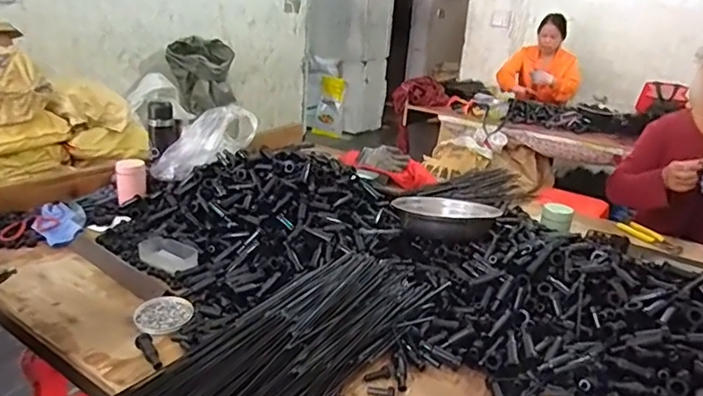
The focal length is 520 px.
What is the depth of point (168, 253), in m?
1.01
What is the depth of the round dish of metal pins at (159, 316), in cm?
86.3
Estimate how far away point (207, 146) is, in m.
1.27
